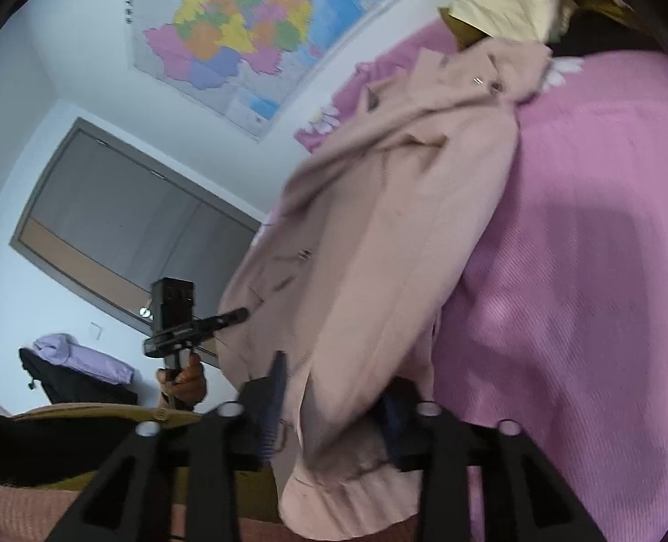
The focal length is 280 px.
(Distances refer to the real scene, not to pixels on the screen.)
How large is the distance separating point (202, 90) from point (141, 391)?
5.307ft

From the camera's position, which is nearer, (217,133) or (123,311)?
(217,133)

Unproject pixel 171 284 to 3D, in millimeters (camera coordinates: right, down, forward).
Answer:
(-253, 19, 381)

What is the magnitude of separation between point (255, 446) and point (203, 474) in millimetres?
19

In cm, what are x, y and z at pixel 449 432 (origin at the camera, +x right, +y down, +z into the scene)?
(3.4, 4.5, 6.5)

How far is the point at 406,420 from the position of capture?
73 millimetres

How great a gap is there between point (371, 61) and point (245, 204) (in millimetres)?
1234

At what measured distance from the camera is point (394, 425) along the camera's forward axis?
73 millimetres

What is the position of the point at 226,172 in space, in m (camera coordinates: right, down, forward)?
(-0.527, -0.496, 1.243)

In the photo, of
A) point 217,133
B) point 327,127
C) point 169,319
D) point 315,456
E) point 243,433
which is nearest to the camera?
point 243,433

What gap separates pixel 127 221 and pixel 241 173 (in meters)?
0.722

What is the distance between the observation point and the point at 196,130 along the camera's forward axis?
0.937 metres

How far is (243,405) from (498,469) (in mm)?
82

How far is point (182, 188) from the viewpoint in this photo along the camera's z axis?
4.438 ft

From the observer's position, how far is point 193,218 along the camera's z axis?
140.0cm

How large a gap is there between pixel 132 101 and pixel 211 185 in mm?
697

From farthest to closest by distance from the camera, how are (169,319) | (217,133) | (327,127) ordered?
(217,133)
(327,127)
(169,319)

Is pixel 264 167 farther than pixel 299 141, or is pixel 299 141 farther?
pixel 264 167

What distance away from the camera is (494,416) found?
0.327 feet

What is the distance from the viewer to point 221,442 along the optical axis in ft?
0.196

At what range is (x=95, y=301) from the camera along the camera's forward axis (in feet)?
3.653

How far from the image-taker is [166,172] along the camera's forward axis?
4.241 feet

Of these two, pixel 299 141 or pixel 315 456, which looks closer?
pixel 315 456
